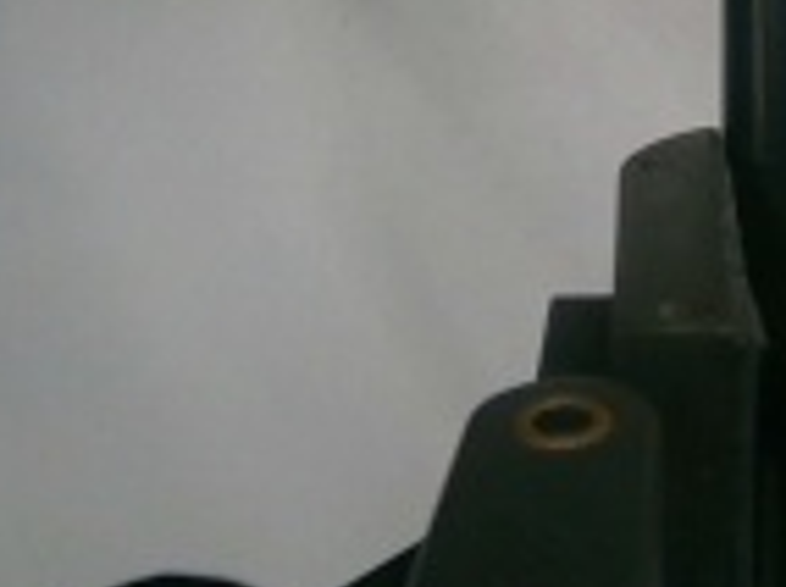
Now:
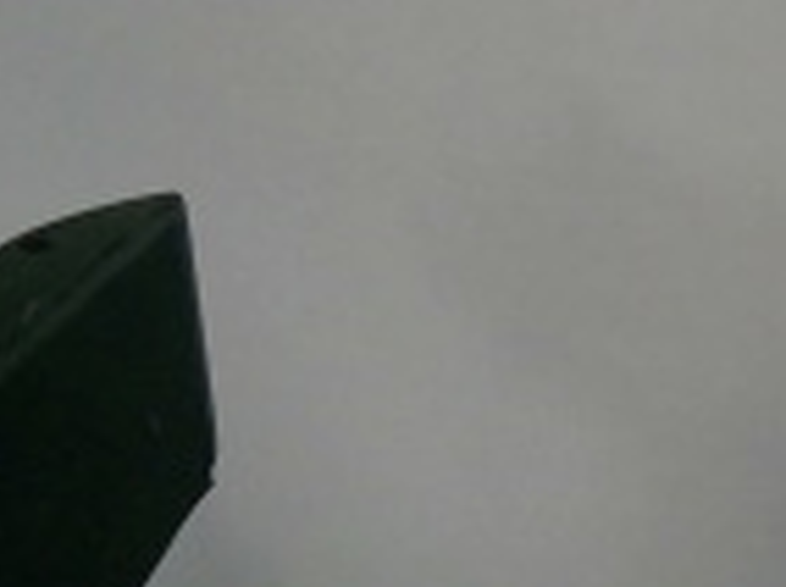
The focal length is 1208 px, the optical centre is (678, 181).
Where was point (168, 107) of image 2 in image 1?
[304, 411]
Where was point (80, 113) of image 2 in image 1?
[213, 400]
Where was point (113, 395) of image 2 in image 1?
on the gripper
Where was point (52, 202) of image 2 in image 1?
[176, 497]
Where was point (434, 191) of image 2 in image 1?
hidden
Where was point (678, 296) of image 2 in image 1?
out of view
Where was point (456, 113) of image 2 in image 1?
hidden
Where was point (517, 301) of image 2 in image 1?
out of view
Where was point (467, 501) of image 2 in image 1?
out of view
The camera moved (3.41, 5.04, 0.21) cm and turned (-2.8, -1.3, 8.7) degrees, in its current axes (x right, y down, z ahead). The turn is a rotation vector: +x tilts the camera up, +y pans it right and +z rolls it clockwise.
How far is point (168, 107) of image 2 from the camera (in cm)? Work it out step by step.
In image 1: (304, 411)
Lens distortion: small
Corrected for the turn = (304, 411) rotated by (2.8, 1.3, -8.7) degrees = (371, 400)
Disparity in y = 400 - 107 = 293 px
Pixels from centre = 400 - 181 = 219 px
Depth = (focal length * move down - pixels from centre * move ahead) / disparity = (1208 * 5.04 - 219 * 0.21) / 293 = (6088.32 - 45.99) / 293 = 6042.33 / 293 = 20.6 cm
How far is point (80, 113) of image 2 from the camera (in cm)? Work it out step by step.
In image 1: (213, 400)
Lens distortion: small
Corrected for the turn = (213, 400) rotated by (2.8, 1.3, -8.7) degrees = (281, 403)
Disparity in y = 403 - 113 = 290 px
Pixels from centre = 403 - 181 = 222 px
Depth = (focal length * move down - pixels from centre * move ahead) / disparity = (1208 * 5.04 - 222 * 0.21) / 290 = (6088.32 - 46.62) / 290 = 6041.7 / 290 = 20.8 cm
